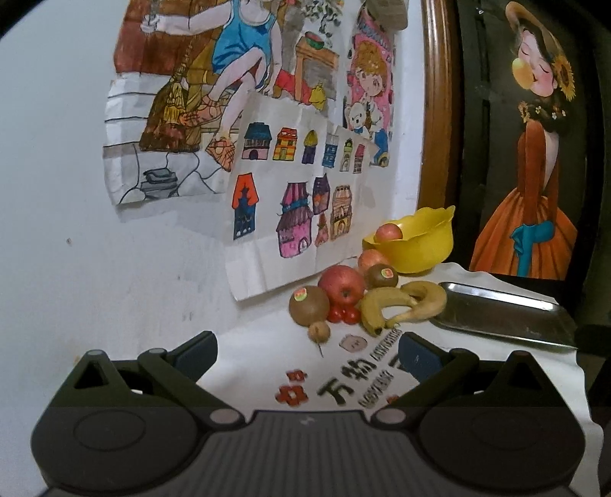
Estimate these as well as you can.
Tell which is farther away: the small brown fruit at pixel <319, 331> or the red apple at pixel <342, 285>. The red apple
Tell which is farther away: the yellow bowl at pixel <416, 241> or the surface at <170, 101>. The yellow bowl at pixel <416, 241>
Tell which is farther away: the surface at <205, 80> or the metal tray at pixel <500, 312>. The metal tray at pixel <500, 312>
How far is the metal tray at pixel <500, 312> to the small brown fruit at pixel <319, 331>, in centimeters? 36.9 centimeters
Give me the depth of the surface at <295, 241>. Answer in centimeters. 43.6 centimeters
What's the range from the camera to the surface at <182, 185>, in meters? 0.265 meters
